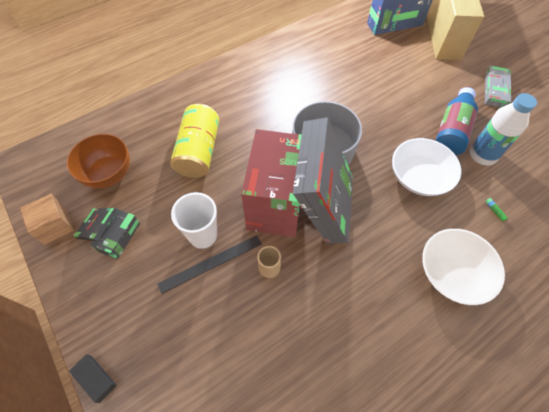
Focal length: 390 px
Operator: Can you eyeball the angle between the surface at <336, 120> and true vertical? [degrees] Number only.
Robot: 3
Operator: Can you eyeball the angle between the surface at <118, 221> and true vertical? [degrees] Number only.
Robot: 90
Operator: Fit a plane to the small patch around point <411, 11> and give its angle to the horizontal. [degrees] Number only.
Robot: 90
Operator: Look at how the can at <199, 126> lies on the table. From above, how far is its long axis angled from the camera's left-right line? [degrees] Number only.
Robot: 84
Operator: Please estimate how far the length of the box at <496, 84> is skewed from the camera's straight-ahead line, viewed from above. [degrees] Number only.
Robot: 15
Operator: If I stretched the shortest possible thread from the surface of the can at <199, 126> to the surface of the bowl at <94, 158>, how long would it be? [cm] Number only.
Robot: 7.3
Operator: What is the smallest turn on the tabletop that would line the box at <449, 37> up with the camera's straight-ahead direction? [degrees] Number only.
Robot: 3
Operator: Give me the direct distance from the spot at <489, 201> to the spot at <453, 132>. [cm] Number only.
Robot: 13.6
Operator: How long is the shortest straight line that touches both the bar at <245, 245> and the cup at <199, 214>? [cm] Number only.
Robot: 1.9
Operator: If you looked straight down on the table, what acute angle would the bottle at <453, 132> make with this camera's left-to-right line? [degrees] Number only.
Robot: 64
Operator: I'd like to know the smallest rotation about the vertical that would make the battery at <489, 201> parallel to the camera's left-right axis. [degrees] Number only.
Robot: 63
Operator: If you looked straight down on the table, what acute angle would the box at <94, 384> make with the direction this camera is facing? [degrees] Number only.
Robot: 49
